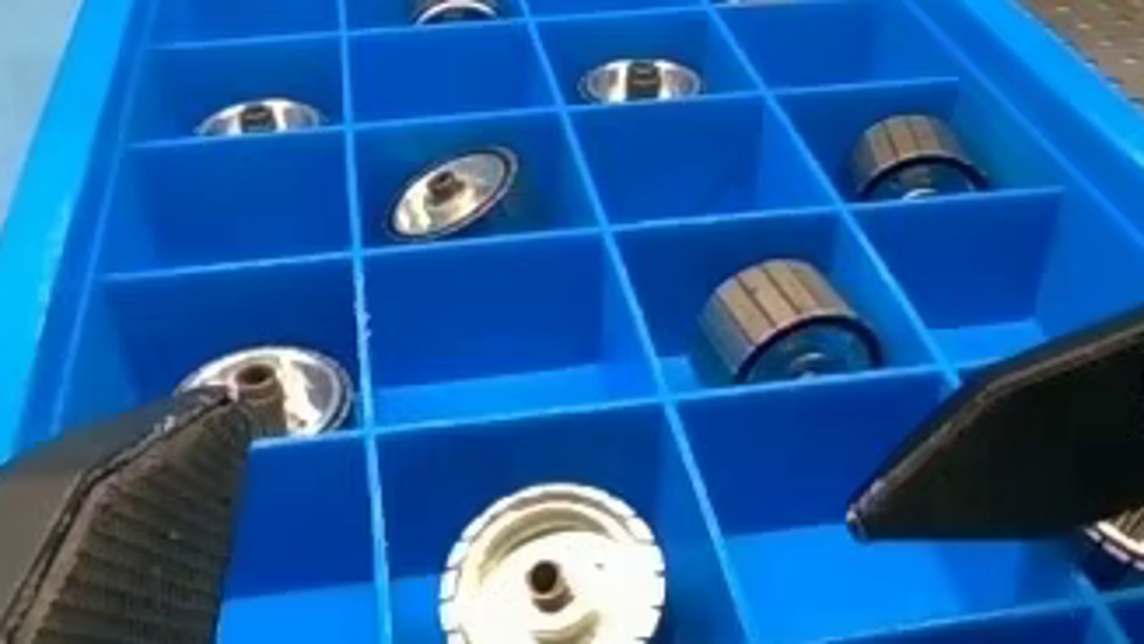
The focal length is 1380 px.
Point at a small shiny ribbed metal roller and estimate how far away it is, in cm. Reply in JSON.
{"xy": [771, 323], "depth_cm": 26.6}
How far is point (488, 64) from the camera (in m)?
0.372
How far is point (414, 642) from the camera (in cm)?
23.3
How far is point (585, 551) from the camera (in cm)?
22.8
